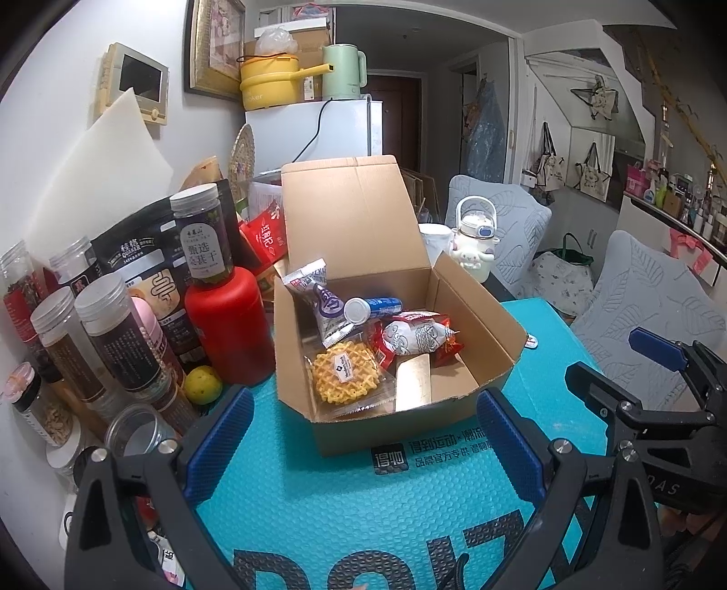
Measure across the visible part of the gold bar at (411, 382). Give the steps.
Actual size ≈ 4.4 cm
Edge pixels: (396, 383), (431, 382)
Size in the image = sqrt((431 - 396)^2 + (383 - 382)^2) = 35 px
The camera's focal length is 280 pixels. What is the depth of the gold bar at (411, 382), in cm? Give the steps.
Depth = focal length * actual size / size in the image = 280 * 4.4 / 35 = 35.2 cm
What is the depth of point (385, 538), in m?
0.21
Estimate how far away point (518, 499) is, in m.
0.22
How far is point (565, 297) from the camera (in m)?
1.39
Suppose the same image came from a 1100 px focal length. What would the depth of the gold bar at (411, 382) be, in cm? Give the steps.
Depth = focal length * actual size / size in the image = 1100 * 4.4 / 35 = 138.3 cm
